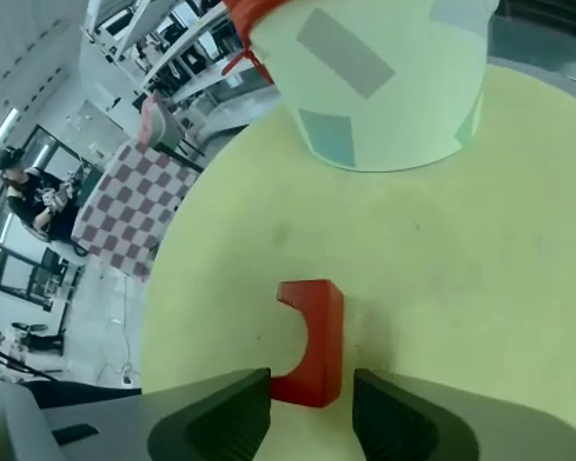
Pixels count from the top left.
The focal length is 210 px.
1. Need to know the nearer one: pixel (495, 204) or pixel (263, 109). Format: JSON
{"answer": "pixel (495, 204)"}
2. which is deeper pixel (199, 106) or pixel (460, 189)
Format: JSON
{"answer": "pixel (199, 106)"}
3. Which is nearer in depth, pixel (493, 227) or pixel (225, 170)? Format: JSON
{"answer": "pixel (493, 227)"}
